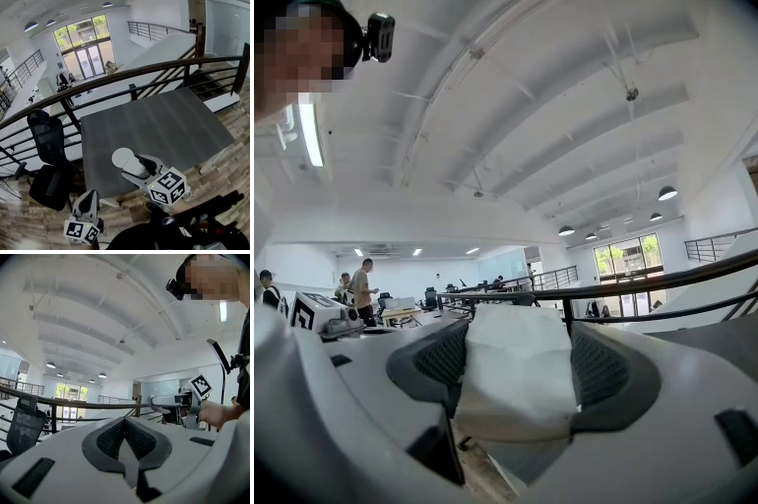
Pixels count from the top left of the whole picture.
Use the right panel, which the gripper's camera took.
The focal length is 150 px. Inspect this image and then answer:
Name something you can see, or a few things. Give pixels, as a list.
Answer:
- white tissue (513, 378)

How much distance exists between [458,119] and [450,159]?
38.22 inches

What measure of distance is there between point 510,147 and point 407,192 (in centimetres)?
256.8

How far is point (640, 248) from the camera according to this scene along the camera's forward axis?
5.102 meters

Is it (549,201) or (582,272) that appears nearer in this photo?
(549,201)

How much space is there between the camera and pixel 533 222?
5827 mm

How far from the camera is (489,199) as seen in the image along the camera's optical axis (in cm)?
461.9

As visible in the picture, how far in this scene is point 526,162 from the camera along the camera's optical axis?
3451 millimetres

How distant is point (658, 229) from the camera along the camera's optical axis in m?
4.488

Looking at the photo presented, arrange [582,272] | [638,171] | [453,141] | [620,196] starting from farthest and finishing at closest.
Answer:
[582,272] > [620,196] > [638,171] > [453,141]

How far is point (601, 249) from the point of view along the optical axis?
614.0cm

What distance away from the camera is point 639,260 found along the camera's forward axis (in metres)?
5.173

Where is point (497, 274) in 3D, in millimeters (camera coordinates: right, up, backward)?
(-389, -907, -6066)

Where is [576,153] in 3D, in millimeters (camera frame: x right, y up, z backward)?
(1698, 2472, -3049)

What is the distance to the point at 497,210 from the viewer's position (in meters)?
4.732

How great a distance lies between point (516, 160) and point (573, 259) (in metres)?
5.334

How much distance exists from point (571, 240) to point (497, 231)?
4.292 m

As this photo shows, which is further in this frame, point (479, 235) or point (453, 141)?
point (479, 235)
